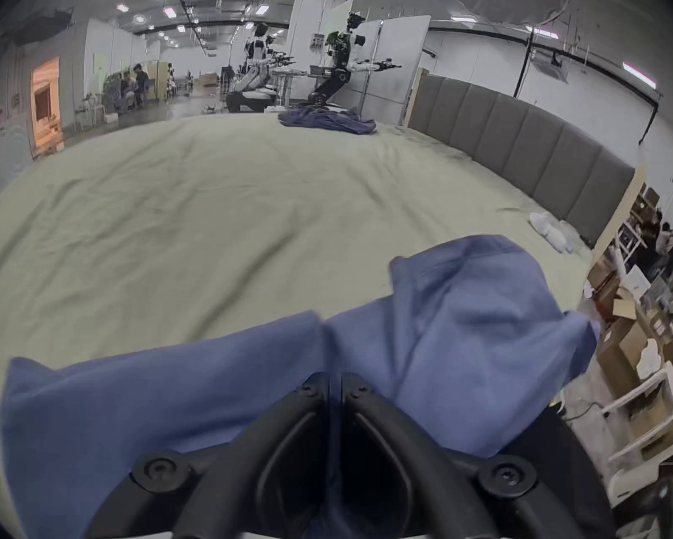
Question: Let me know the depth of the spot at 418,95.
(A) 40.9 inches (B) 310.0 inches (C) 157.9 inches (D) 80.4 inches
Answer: (A)

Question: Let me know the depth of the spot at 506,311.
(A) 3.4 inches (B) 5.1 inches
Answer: (B)

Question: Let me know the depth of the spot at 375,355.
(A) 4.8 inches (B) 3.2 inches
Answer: (A)

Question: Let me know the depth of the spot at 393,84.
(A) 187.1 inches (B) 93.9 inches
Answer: (B)

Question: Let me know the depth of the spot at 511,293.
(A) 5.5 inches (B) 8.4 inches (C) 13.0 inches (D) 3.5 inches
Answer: (A)

